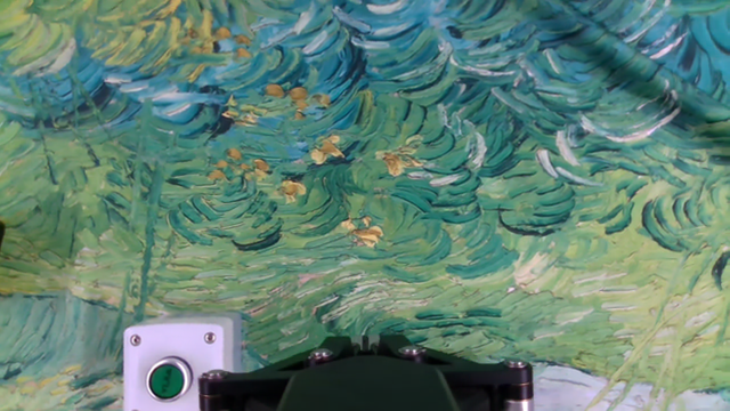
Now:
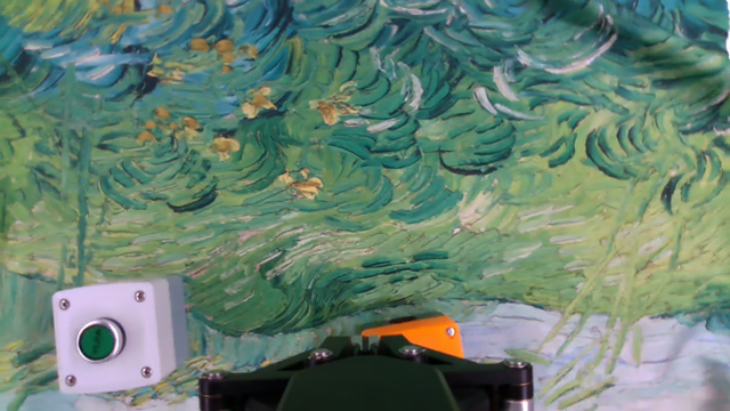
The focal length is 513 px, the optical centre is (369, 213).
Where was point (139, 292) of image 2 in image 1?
[209, 334]
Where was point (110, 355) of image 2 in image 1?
[177, 395]
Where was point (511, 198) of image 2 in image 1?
[567, 261]
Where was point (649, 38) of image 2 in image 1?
[712, 115]
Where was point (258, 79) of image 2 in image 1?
[328, 127]
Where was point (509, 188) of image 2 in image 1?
[565, 252]
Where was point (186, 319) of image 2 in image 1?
[241, 355]
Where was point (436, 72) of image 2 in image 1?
[500, 132]
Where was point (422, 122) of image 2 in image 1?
[484, 180]
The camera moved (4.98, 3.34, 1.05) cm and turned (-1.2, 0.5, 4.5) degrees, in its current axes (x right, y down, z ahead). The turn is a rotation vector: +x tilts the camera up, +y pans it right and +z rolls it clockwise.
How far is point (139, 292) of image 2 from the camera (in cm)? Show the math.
In image 1: (209, 334)
Lens distortion: small
Corrected for the turn = (209, 334) rotated by (1.2, -0.5, -4.5) degrees = (214, 335)
Parallax in x = 214 - 139 = 75 px
Pixels from centre = 214 - 369 = -155 px
Depth = (focal length * move right - pixels from centre * move ahead) / parallax = (513 * 4.98 - (-155) * 1.05) / 75 = (2554.74 - (-162.75)) / 75 = 2717.49 / 75 = 36.2 cm
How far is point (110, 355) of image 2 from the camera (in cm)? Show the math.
In image 1: (177, 395)
Lens distortion: small
Corrected for the turn = (177, 395) rotated by (1.2, -0.5, -4.5) degrees = (188, 398)
Parallax in x = 188 - 110 = 78 px
Pixels from centre = 188 - 369 = -181 px
Depth = (focal length * move right - pixels from centre * move ahead) / parallax = (513 * 4.98 - (-181) * 1.05) / 78 = (2554.74 - (-190.05)) / 78 = 2744.79 / 78 = 35.2 cm
